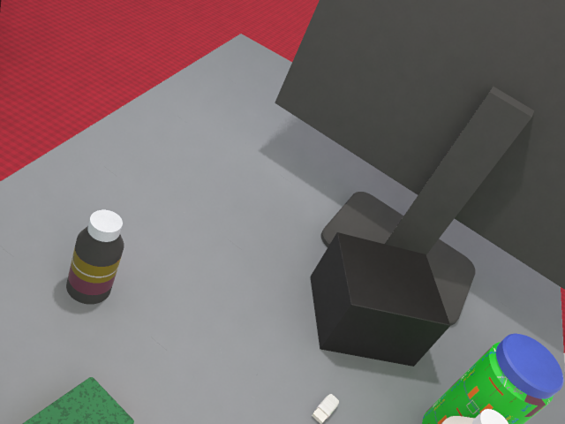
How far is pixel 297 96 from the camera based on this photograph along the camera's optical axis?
0.82 metres

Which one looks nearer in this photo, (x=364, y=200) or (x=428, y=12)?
(x=428, y=12)

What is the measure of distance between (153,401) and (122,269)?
16.1 centimetres

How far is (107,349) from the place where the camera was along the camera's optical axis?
571mm

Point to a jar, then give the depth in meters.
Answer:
(503, 383), 0.545 meters

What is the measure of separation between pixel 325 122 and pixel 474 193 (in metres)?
0.22

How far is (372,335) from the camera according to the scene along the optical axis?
66.0 cm

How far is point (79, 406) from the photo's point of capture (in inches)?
19.24

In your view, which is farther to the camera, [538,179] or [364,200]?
[364,200]

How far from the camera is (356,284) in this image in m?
0.65

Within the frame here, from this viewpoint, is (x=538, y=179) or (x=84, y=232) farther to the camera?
(x=538, y=179)

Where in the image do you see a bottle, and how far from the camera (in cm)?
[95, 258], 55.8 cm

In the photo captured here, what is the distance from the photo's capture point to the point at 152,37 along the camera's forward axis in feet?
8.59

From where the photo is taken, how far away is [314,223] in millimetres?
842

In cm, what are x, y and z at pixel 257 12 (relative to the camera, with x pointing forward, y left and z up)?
(329.1, 14.1, 111.6)

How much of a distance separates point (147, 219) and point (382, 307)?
0.991ft

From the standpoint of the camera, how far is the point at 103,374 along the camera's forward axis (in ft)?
1.81

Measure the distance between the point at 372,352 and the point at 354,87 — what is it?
340 millimetres

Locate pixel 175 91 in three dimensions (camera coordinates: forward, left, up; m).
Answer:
(0.961, 0.176, 0.197)
